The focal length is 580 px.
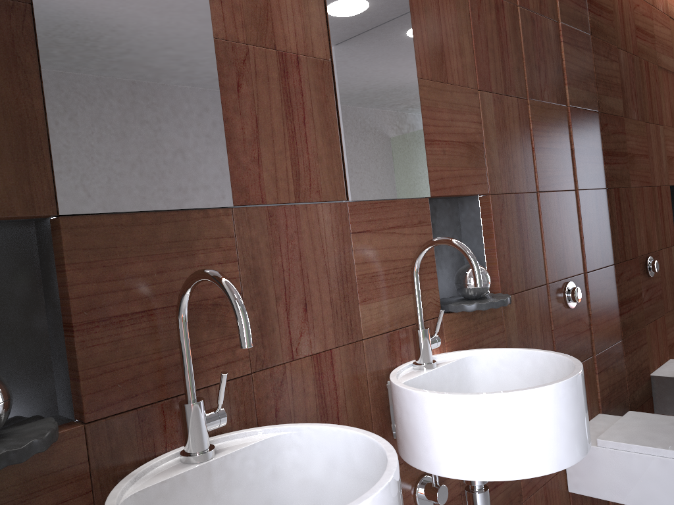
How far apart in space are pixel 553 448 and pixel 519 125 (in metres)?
1.17

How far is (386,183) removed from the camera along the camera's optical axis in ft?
4.66

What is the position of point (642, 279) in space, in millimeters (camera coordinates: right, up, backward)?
(1237, -108, -2361)

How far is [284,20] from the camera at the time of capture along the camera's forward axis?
122 centimetres

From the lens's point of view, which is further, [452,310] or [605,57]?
[605,57]

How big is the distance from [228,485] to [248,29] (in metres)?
0.85

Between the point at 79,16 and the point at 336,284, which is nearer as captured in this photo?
the point at 79,16

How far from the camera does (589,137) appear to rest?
7.62 feet

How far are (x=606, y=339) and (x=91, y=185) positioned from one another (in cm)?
207

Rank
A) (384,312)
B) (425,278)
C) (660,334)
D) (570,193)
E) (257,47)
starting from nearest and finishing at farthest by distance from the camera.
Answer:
1. (257,47)
2. (384,312)
3. (425,278)
4. (570,193)
5. (660,334)

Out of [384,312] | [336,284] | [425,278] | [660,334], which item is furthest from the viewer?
[660,334]

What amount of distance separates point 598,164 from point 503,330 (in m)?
1.01

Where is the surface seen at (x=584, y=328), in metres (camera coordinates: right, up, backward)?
(0.93, -0.28, -2.19)

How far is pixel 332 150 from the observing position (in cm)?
130

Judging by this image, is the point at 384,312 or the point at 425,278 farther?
the point at 425,278

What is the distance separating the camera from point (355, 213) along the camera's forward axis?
134 centimetres

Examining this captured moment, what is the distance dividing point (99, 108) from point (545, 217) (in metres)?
1.55

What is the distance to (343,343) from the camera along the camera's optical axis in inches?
50.6

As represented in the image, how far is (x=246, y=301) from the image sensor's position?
43.7 inches

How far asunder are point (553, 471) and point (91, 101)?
105 cm

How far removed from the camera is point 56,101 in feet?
2.89

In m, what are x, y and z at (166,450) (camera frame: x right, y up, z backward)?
(-0.28, -0.33, -0.97)

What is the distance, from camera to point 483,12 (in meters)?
1.82
